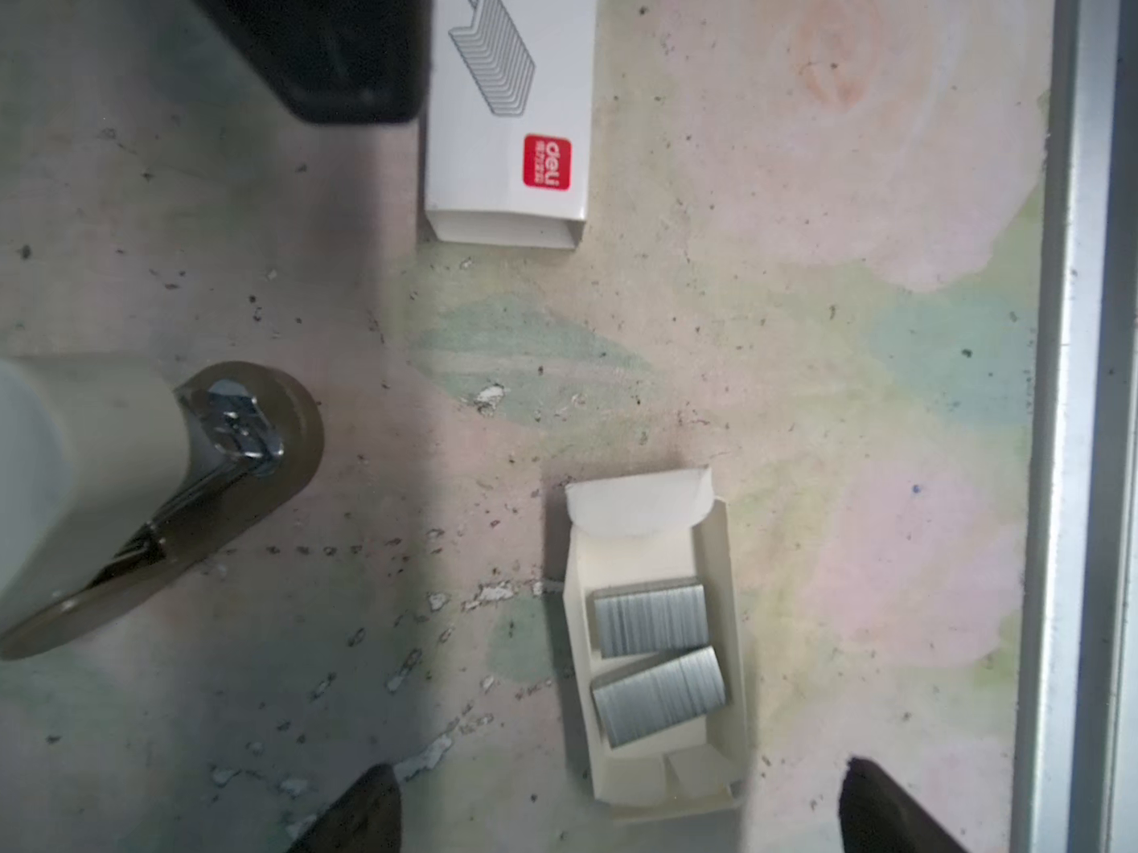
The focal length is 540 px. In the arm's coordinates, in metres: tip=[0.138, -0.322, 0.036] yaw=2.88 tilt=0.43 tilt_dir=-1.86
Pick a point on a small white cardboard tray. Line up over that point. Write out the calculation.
Small white cardboard tray: at (638, 557)
Spot straight below the gripper: (611, 730)
Error right in the image ~ 0.006 m
Error up in the image ~ 0.032 m
Image right, in the arm's axes = (cos(yaw), sin(yaw)) = (cos(2.88), sin(2.88)) = (-0.966, 0.259)
Image up, in the arm's axes = (-sin(yaw), cos(yaw)) = (-0.259, -0.966)
Move = error right * image right + error up * image up = 0.006 * (-0.966, 0.259) + 0.032 * (-0.259, -0.966) = (-0.014, -0.029) m
Target = tip + move = (0.138, -0.322) + (-0.014, -0.029) = (0.124, -0.351) m
Distance to move = sqrt((-0.014)**2 + (-0.029)**2) = 0.032 m
Lined up before the move (within 0.02 m)? 0.032 >= 0.02, so no
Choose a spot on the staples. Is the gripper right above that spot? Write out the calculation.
Staples: at (651, 620)
Spot straight below the gripper: (611, 730)
Error right in the image ~ 0.008 m
Error up in the image ~ 0.021 m
Image right, in the arm's axes = (cos(yaw), sin(yaw)) = (cos(2.88), sin(2.88)) = (-0.966, 0.259)
Image up, in the arm's axes = (-sin(yaw), cos(yaw)) = (-0.259, -0.966)
Move = error right * image right + error up * image up = 0.008 * (-0.966, 0.259) + 0.021 * (-0.259, -0.966) = (-0.013, -0.018) m
Target = tip + move = (0.138, -0.322) + (-0.013, -0.018) = (0.125, -0.340) m
Distance to move = sqrt((-0.013)**2 + (-0.018)**2) = 0.022 m
Lined up (within 0.02 m)? 0.022 >= 0.02, so no
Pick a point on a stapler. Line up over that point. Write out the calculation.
Stapler: at (32, 491)
Spot straight below the gripper: (611, 730)
Error right in the image ~ -0.077 m
Error up in the image ~ 0.050 m
Image right, in the arm's axes = (cos(yaw), sin(yaw)) = (cos(2.88), sin(2.88)) = (-0.966, 0.259)
Image up, in the arm's axes = (-sin(yaw), cos(yaw)) = (-0.259, -0.966)
Move = error right * image right + error up * image up = -0.077 * (-0.966, 0.259) + 0.050 * (-0.259, -0.966) = (0.061, -0.068) m
Target = tip + move = (0.138, -0.322) + (0.061, -0.068) = (0.199, -0.390) m
Distance to move = sqrt(0.061**2 + (-0.068)**2) = 0.091 m
Lined up before the move (within 0.02 m)? 0.091 >= 0.02, so no
